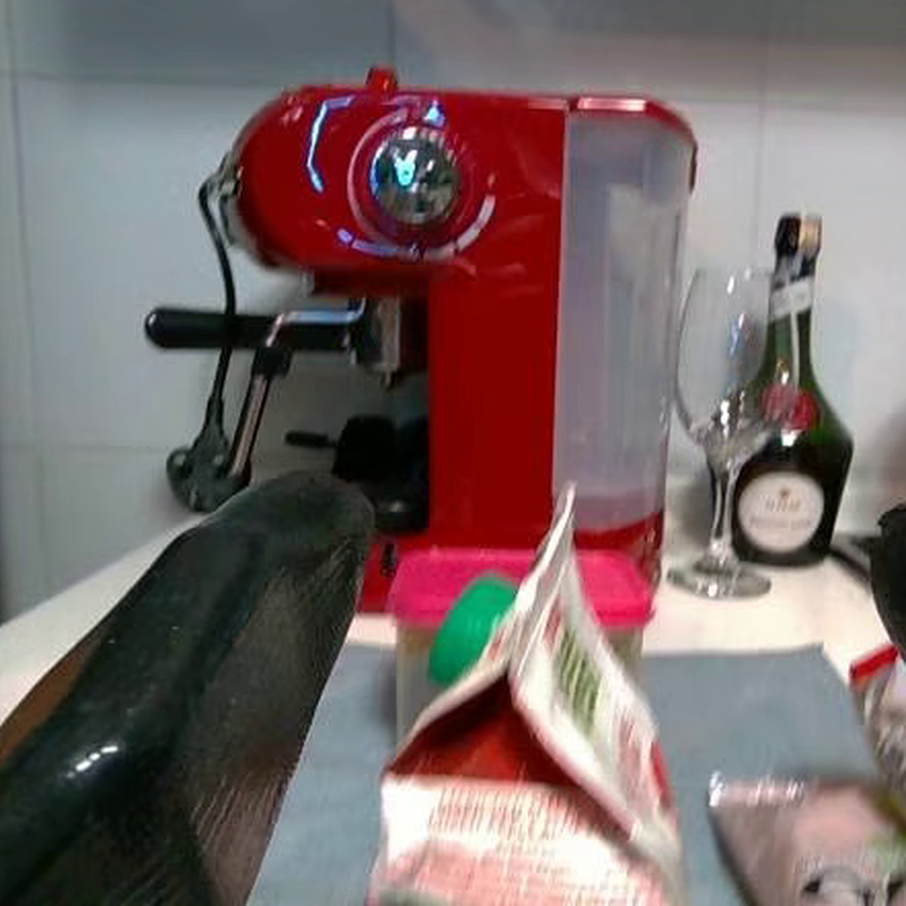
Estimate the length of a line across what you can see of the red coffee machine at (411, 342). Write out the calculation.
True size ≈ 32.0 cm
Edge pixels: (149, 319), (673, 365)
Apparent size = sqrt((673 - 149)^2 + (365 - 319)^2) = 526 px
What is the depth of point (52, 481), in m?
0.62
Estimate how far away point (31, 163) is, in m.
0.61
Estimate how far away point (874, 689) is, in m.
0.23
